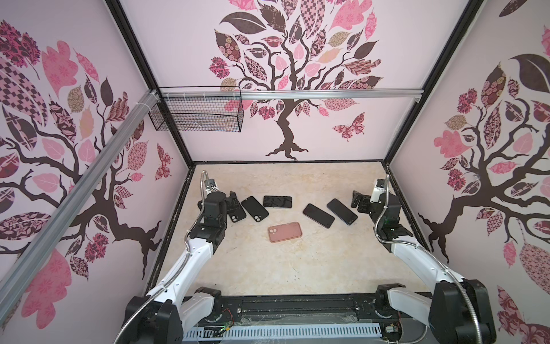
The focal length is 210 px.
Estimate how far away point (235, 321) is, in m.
0.726
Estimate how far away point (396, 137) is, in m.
1.158
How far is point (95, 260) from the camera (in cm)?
62.9
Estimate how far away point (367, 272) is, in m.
0.841
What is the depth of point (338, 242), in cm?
92.7
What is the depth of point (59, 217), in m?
0.504
